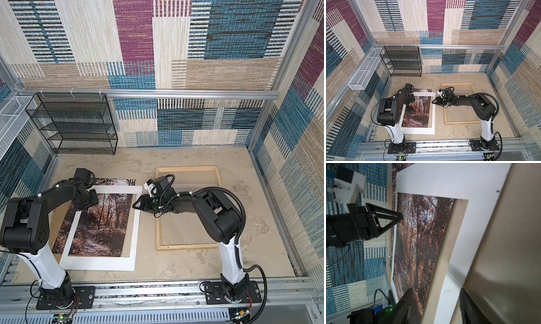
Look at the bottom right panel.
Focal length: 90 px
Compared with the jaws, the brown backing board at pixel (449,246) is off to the right.
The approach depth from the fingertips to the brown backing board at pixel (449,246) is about 4.2 cm.
